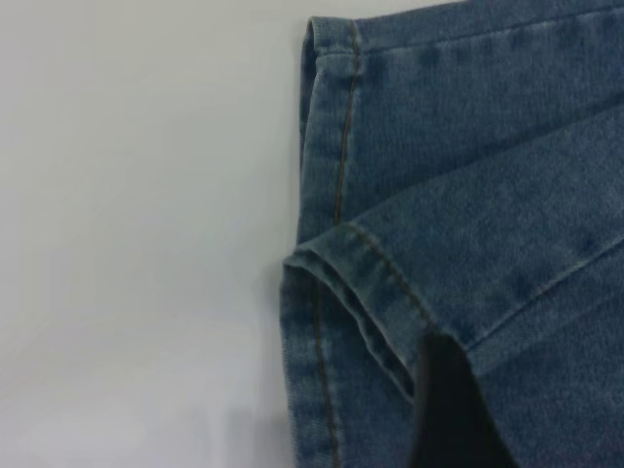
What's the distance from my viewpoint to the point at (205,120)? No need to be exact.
about 24 cm

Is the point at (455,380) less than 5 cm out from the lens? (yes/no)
no

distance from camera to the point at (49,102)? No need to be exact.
about 25 cm

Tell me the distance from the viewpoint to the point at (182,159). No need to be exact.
about 23 cm

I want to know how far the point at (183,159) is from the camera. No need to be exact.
about 23 cm

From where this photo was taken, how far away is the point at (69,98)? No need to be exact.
about 25 cm

